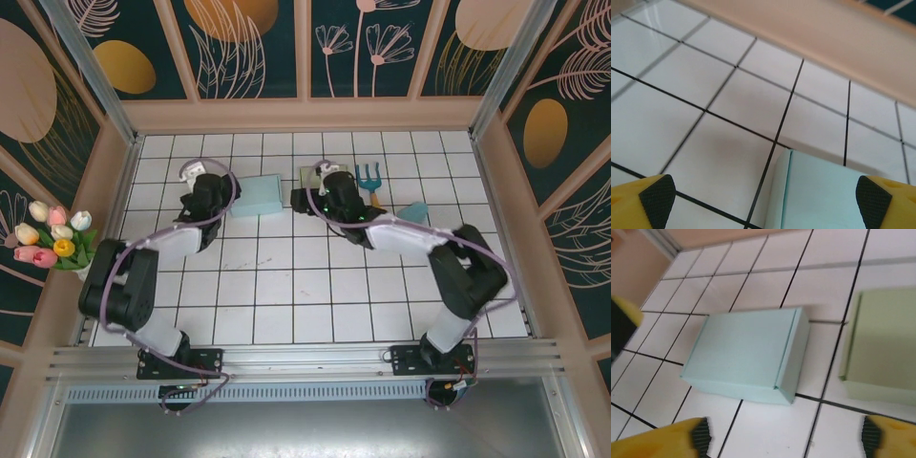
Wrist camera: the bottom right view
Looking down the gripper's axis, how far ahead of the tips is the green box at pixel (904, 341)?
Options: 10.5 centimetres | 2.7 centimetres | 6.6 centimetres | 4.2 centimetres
10.5 centimetres

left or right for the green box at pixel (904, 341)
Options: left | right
right

